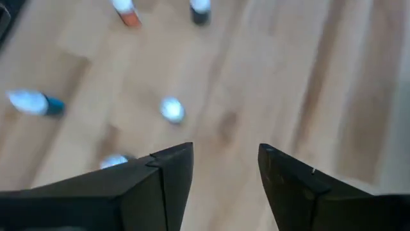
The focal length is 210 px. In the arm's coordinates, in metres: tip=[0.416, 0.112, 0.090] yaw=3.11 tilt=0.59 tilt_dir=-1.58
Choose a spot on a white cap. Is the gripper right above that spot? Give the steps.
White cap: at (172, 109)
Going straight down, the gripper lands at: (222, 158)
Gap right in the image ≈ -0.041 m
Gap up in the image ≈ 0.038 m
Image right, in the arm's axes = (cos(yaw), sin(yaw)) = (cos(3.11), sin(3.11)) = (-1.000, 0.032)
Image up, in the arm's axes = (-sin(yaw), cos(yaw)) = (-0.032, -1.000)
Move = gap right * image right + gap up * image up = -0.041 * (-1.000, 0.032) + 0.038 * (-0.032, -1.000) = (0.040, -0.039) m
Target = tip + move = (0.416, 0.112) + (0.040, -0.039) = (0.456, 0.073) m
Distance to move = sqrt(0.040^2 + (-0.039)^2) = 0.056 m
Lined up (within 0.02 m)? 0.056 >= 0.02, so no
